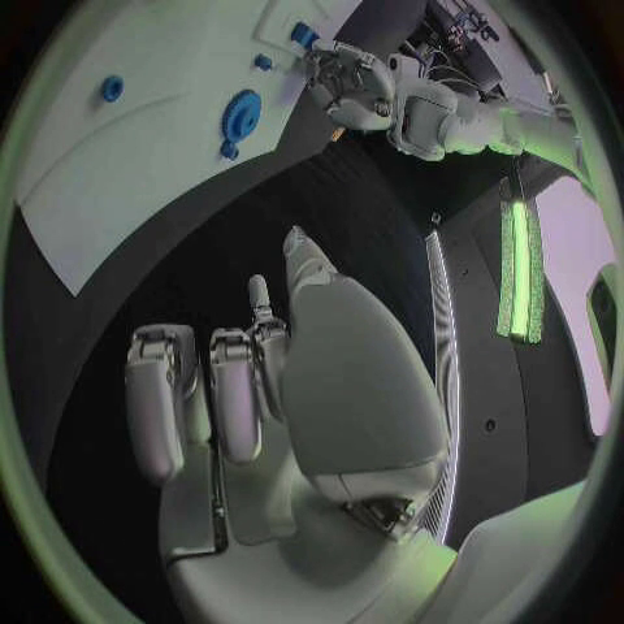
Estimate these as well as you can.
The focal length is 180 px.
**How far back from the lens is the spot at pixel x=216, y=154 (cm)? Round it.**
About 18 centimetres.

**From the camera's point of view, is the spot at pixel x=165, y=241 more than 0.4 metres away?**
No.

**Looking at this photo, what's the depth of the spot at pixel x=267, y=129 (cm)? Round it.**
About 24 centimetres.

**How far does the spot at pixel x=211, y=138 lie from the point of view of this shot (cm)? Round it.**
About 16 centimetres.

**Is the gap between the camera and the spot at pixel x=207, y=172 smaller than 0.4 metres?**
Yes.

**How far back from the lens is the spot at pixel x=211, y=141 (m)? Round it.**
About 0.16 metres.

